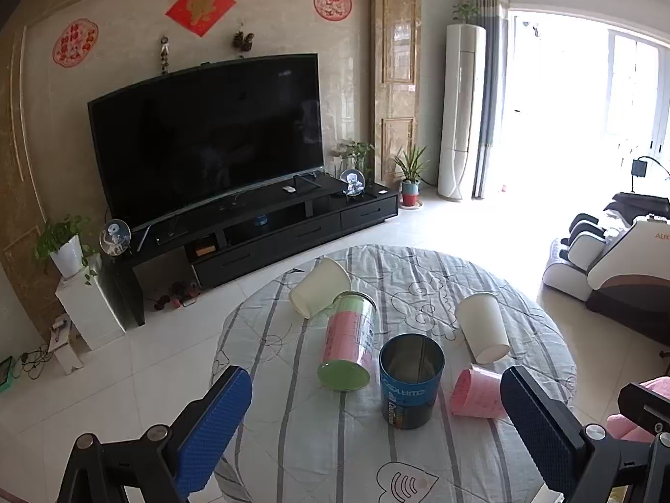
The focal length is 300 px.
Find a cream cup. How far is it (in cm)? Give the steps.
Location: (320, 287)
Edge pixels: (297, 312), (342, 267)
Size in pixels = sqrt((342 - 297)**2 + (312 - 267)**2) = 64 px
Real size ~ 10.4 cm
Depth = focal length * real size / size in pixels = 300 * 10.4 / 64 = 48.8 cm
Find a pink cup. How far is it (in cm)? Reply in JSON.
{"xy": [476, 393], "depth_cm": 31.4}
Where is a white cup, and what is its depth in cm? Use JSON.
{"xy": [482, 327], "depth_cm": 40.3}
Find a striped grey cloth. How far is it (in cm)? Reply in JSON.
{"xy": [332, 447], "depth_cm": 31.0}
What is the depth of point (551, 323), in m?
0.477
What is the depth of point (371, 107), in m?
2.116
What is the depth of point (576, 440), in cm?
6.0
